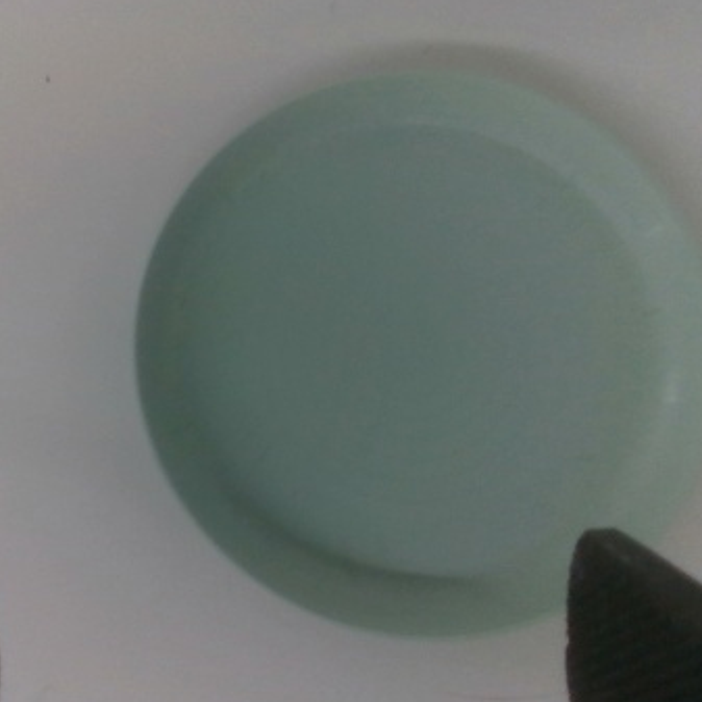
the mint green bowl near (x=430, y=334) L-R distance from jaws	right 5.6 centimetres
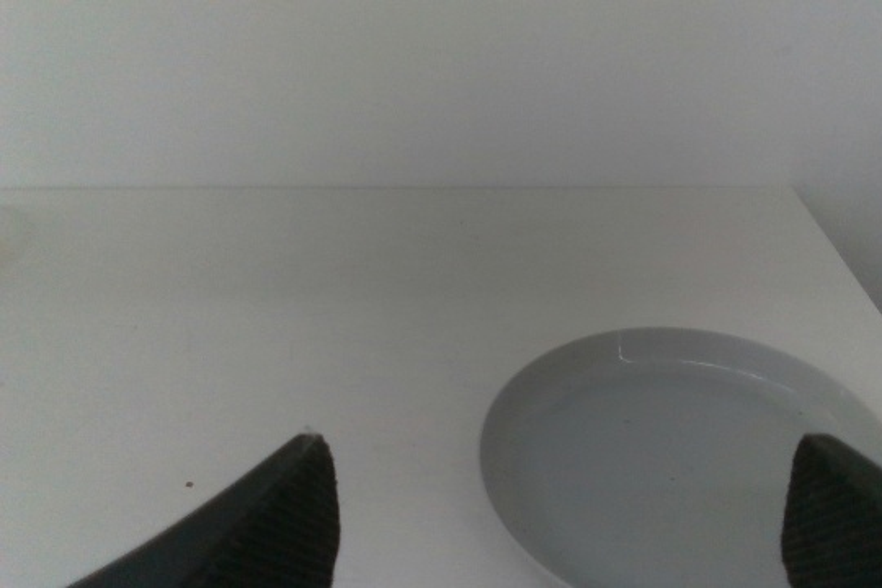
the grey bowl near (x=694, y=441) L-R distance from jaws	right 7.8 centimetres
